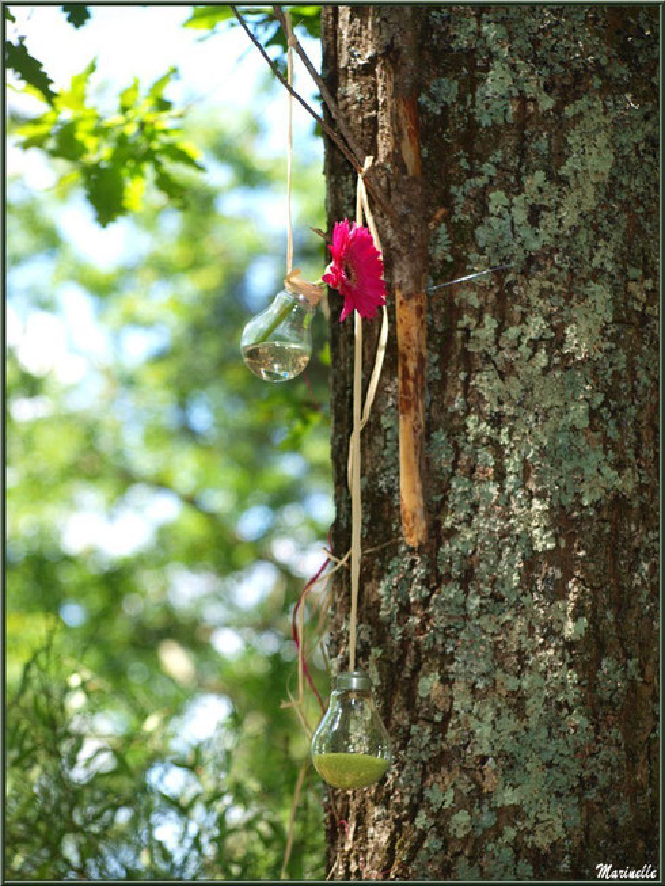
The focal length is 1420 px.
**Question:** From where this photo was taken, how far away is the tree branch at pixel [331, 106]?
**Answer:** The camera is 113.1 cm from the tree branch at pixel [331, 106].

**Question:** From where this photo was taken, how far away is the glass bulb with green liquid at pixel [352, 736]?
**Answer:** The camera is 107.1 cm from the glass bulb with green liquid at pixel [352, 736].

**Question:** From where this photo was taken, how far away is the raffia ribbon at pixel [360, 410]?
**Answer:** The camera is 116.1 cm from the raffia ribbon at pixel [360, 410].

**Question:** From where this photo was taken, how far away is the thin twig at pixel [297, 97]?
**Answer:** The camera is 110.3 cm from the thin twig at pixel [297, 97].

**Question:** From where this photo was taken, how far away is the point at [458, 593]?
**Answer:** The camera is 113.2 cm from the point at [458, 593].

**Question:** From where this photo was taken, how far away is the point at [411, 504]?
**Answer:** The camera is 114.9 cm from the point at [411, 504].

